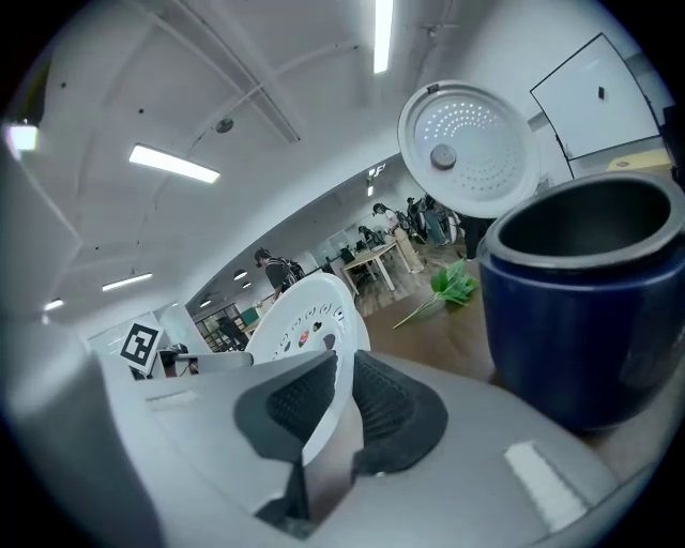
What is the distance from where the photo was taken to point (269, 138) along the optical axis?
7.422 ft

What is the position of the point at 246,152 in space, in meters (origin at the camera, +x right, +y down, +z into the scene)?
(-1.829, -2.211, 2.299)

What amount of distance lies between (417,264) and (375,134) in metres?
2.493

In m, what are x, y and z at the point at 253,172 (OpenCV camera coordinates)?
(-1.722, -1.848, 2.483)

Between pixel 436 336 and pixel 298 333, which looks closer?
pixel 298 333

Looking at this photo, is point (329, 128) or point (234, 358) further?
point (329, 128)

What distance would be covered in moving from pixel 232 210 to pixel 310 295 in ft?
11.680

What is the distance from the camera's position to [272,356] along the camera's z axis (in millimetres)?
195

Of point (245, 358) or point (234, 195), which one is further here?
point (234, 195)

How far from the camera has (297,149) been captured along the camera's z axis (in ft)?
7.891

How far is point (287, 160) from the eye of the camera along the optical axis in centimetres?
246.6

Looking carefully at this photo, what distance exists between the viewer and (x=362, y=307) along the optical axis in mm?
2774

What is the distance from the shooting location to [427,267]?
273.8 centimetres

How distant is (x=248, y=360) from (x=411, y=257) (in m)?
3.049

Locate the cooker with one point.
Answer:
(584, 300)

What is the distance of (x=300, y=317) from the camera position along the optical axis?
0.208 metres

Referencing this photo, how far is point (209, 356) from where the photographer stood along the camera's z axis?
0.491 feet

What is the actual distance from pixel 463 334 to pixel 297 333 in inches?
12.92
